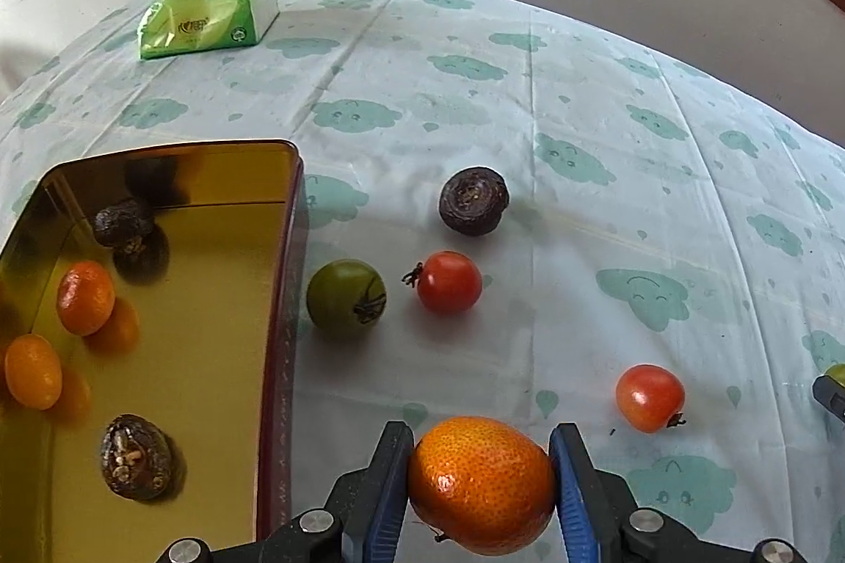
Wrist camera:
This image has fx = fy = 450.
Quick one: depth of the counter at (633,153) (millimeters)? 348 mm
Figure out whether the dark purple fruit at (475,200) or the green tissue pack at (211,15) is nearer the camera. the dark purple fruit
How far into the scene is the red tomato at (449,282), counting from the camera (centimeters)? 21.4 cm
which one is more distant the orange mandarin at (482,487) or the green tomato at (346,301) the green tomato
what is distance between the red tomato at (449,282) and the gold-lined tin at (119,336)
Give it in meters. 0.179 m
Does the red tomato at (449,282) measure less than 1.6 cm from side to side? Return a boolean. false
